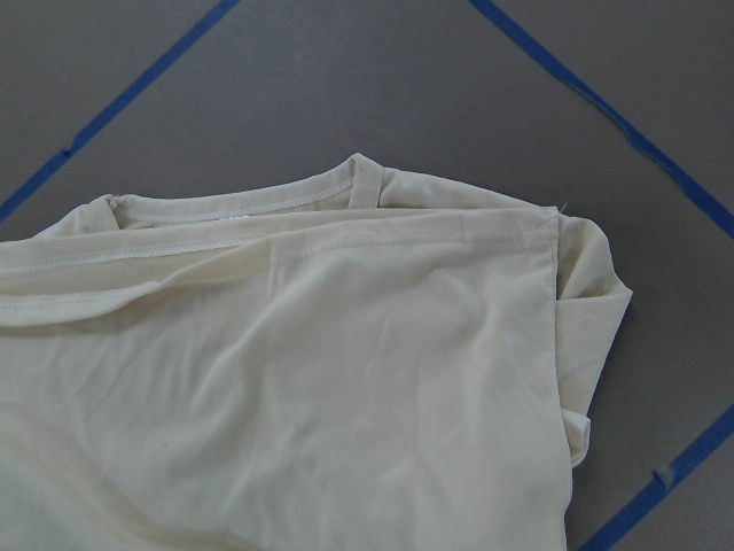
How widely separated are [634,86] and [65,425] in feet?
1.31

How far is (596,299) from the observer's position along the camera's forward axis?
0.958 ft

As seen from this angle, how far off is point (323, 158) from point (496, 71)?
0.393 feet

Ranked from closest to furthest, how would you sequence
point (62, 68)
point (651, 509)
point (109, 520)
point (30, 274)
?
point (651, 509)
point (109, 520)
point (30, 274)
point (62, 68)

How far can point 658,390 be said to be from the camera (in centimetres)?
29.0

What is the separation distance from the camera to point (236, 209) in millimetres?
338

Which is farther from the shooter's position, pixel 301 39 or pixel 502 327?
pixel 301 39

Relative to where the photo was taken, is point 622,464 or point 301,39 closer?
point 622,464

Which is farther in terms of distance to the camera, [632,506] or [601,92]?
[601,92]

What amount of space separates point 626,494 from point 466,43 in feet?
0.92

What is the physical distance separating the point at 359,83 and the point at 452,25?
0.227ft

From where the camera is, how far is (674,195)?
0.30 m

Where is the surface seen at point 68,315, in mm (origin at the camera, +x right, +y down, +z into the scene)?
(-193, 27, 340)

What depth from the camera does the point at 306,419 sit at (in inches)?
12.20

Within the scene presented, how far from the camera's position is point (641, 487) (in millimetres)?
283

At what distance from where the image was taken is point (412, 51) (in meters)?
0.34

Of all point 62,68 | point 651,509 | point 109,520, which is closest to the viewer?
point 651,509

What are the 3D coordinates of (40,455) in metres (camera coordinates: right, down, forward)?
(-0.199, 0.110, 0.321)

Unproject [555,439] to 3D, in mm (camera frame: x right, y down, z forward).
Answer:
(97, 86, 276)

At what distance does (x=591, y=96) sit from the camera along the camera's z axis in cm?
31.9

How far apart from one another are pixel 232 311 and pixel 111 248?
9.2 cm

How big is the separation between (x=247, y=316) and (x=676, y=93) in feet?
0.95

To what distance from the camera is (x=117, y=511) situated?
12.16 inches
